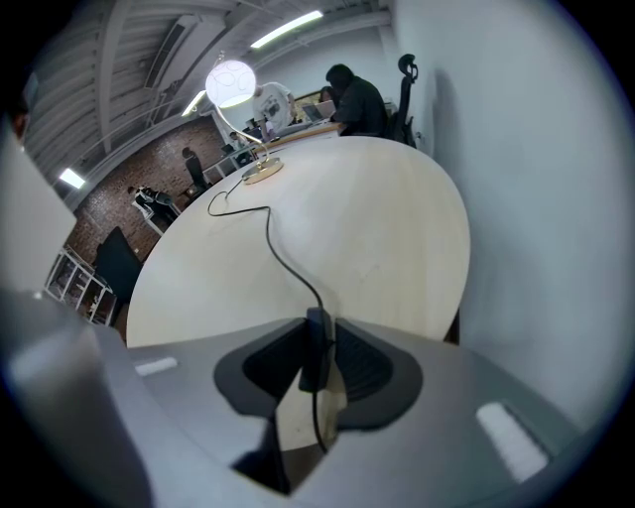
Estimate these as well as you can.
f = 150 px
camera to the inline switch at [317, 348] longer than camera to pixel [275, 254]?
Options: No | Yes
No
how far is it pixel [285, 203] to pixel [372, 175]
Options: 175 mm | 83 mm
175 mm
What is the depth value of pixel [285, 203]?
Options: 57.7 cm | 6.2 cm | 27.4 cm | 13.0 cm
27.4 cm
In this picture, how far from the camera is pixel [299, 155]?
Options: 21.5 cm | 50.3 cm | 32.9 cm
50.3 cm
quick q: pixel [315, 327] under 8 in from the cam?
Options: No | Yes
Yes
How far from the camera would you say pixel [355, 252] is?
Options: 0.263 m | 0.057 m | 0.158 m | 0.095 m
0.158 m
